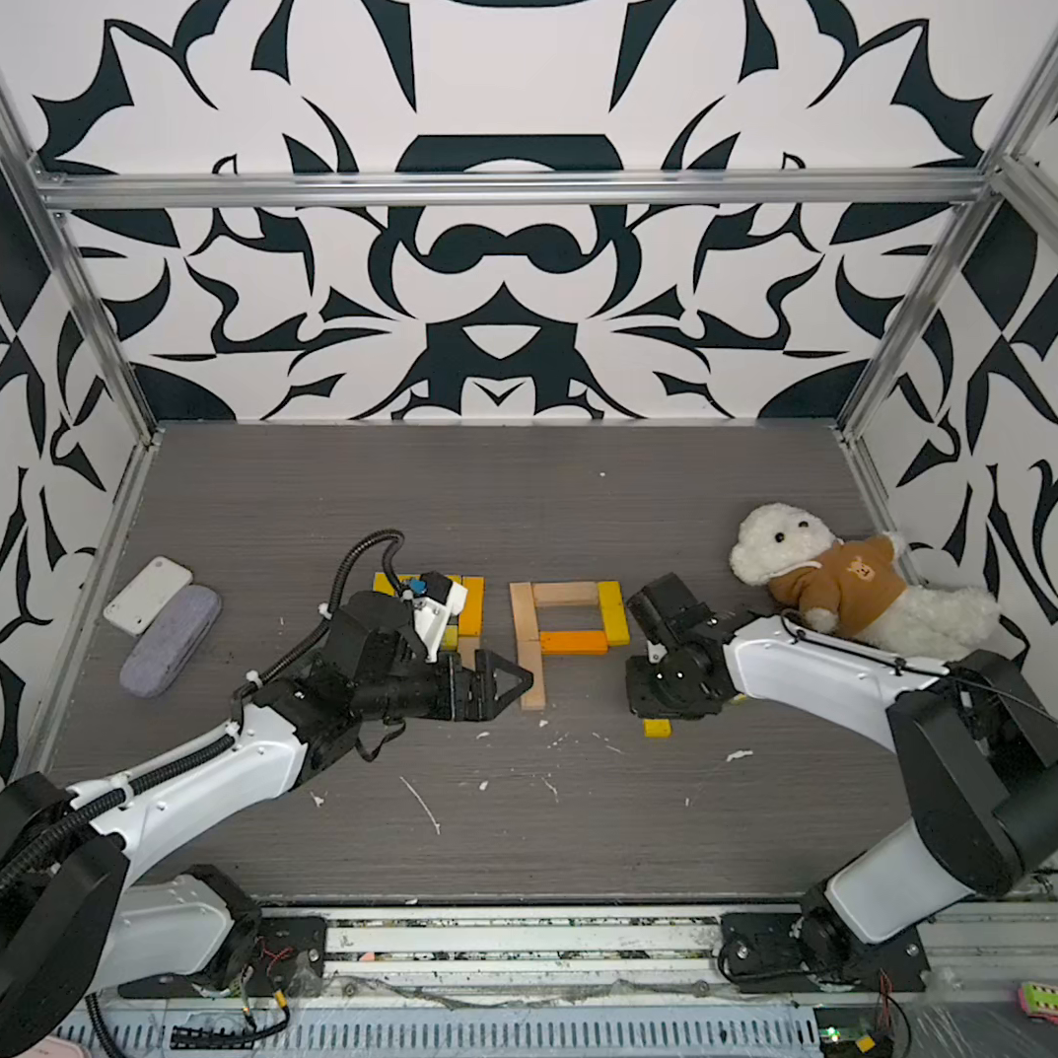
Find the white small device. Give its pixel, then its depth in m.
(138, 606), 0.986 m
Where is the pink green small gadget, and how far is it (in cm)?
(1049, 1002), 70.8 cm
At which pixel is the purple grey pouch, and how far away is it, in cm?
(158, 656), 93.4 cm
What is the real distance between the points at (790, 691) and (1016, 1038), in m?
0.461
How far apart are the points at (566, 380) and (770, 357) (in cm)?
32.4
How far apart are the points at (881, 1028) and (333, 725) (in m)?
0.612
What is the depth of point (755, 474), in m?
1.195
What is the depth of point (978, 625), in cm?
93.1
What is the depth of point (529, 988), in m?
0.746
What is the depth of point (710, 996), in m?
0.732
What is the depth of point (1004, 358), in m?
0.934
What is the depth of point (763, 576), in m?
0.998
